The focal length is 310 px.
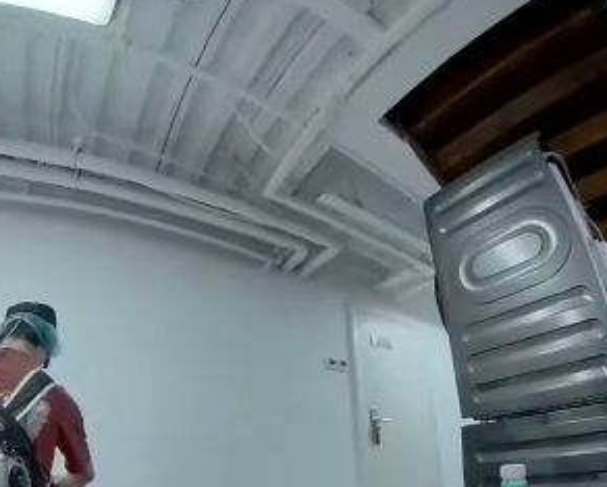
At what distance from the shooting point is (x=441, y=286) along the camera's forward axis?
99.9 centimetres

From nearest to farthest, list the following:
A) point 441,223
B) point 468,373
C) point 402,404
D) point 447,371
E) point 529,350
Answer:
point 529,350 < point 468,373 < point 441,223 < point 402,404 < point 447,371

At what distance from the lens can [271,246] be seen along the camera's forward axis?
250.3cm

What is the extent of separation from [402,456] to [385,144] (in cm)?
238.6

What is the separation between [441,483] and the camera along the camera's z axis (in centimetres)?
214.4

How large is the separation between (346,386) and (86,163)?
227.3cm

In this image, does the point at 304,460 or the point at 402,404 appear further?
the point at 402,404

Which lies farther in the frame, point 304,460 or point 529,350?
point 304,460

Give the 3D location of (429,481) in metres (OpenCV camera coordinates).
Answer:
(1.119, 2.078, 2.094)

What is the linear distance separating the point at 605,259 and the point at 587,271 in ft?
0.47

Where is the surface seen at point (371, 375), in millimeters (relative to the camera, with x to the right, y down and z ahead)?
(569, 1103, 2459)

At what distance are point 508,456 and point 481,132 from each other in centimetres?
163.1

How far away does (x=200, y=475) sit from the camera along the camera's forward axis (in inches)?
56.89

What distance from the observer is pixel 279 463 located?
168.8 cm

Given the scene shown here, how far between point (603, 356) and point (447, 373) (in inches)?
114.28

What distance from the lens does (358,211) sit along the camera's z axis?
85.33 inches

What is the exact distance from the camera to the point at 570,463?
44.1 cm

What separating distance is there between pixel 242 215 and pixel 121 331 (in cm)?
102.5

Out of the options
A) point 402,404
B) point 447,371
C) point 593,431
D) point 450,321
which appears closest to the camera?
point 593,431

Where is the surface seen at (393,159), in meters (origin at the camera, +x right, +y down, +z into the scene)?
(0.514, -0.514, 1.889)

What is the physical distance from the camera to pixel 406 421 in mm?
2367

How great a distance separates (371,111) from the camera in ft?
5.43

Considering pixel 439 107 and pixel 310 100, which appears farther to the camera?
pixel 310 100
